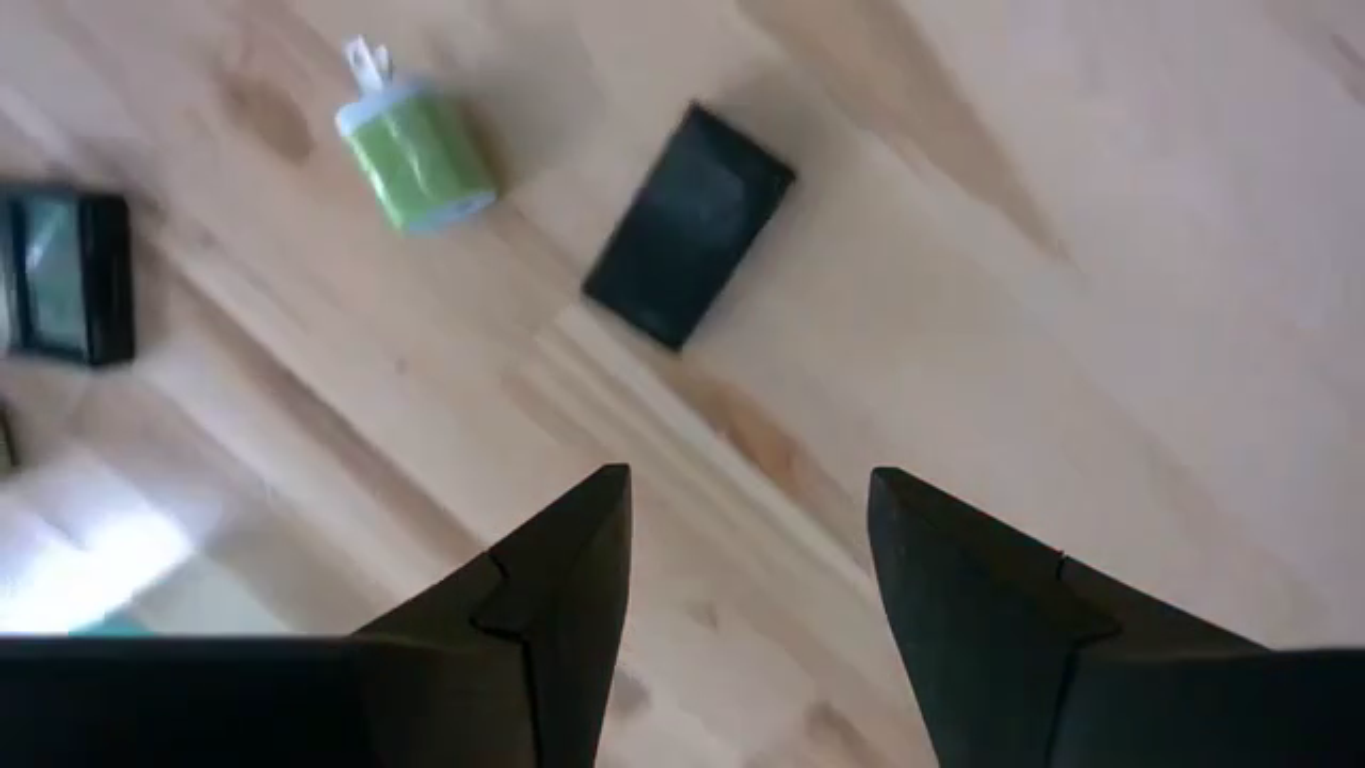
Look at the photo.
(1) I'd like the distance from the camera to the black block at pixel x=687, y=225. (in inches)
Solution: I'd say 7.4 inches.
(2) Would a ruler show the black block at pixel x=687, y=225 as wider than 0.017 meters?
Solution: Yes.
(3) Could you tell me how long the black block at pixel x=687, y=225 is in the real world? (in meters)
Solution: Estimated 0.059 meters.
